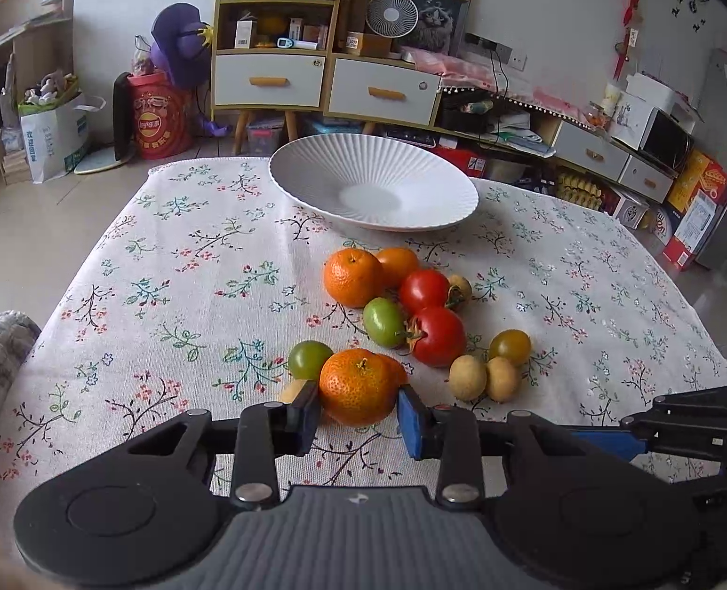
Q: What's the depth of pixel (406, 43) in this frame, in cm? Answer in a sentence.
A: It's about 108.0 cm away.
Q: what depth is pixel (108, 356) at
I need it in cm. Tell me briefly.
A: Depth: 18.2 cm.
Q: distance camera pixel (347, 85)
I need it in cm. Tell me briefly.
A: Maybe 99.6 cm.
